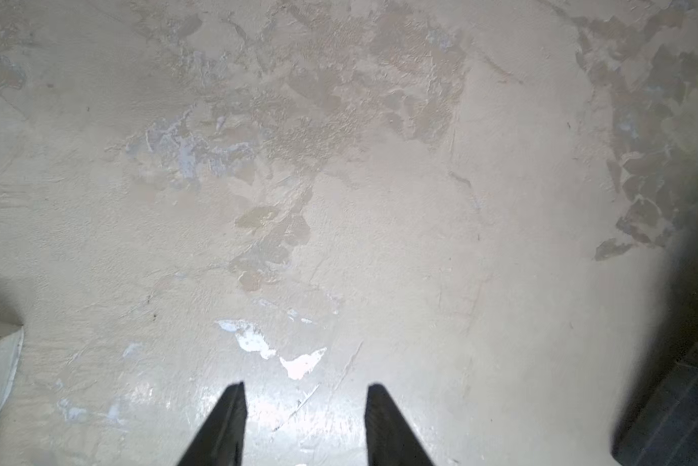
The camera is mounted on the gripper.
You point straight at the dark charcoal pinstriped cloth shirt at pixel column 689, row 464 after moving 10.4 in to the right and 6.4 in down.
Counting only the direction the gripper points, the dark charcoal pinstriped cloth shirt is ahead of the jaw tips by 2.8 in.
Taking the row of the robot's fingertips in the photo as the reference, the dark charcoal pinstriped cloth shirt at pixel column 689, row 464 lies below it.
